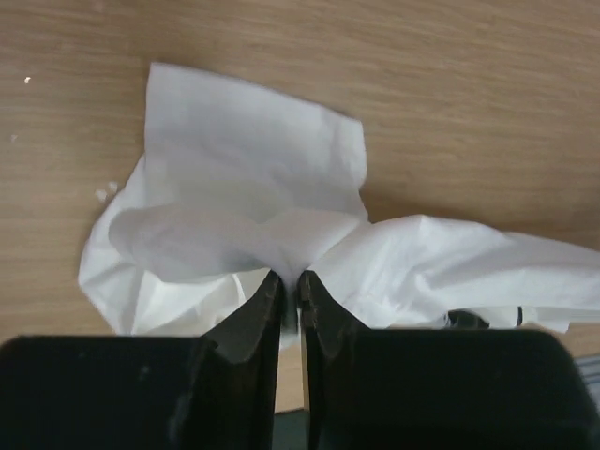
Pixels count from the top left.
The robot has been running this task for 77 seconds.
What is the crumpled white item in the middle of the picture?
a white cloth
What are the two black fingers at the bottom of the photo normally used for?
gripping and holding things
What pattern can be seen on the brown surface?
It has a streaky wood grain pattern.
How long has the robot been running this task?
77 seconds
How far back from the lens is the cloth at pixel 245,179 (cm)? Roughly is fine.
28 cm
